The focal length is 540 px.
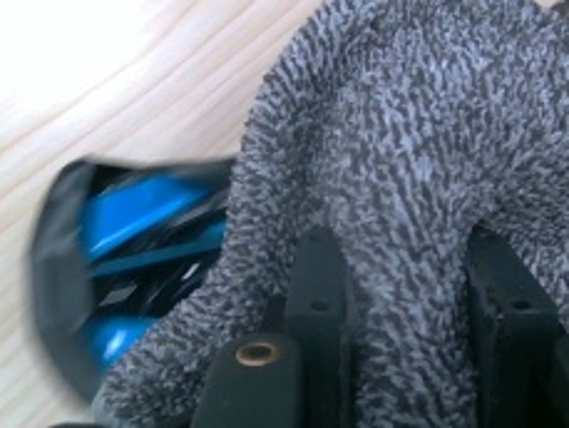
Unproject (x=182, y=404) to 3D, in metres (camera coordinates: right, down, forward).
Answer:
(-0.016, 0.031, 0.090)

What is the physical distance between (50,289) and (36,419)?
43 mm

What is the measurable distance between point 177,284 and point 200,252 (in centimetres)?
1.0

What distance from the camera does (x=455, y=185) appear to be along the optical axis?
8.5 cm

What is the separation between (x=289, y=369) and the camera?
0.216 ft

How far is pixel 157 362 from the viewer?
0.305 ft

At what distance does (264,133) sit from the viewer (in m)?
0.099

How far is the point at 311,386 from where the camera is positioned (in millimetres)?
73

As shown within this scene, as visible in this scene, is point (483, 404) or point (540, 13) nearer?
point (483, 404)

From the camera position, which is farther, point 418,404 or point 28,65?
point 28,65

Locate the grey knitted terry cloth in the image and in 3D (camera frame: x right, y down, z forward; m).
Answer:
(465, 148), at (0.030, -0.011, 0.086)

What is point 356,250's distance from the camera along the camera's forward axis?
0.279ft

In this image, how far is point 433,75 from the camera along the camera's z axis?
0.090 meters

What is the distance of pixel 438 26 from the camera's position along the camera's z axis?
0.312ft

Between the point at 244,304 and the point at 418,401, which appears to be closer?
the point at 418,401

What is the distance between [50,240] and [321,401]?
0.098m

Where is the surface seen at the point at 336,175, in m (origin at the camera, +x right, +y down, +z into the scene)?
(0.009, -0.006, 0.092)

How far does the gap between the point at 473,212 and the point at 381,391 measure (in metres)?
0.033
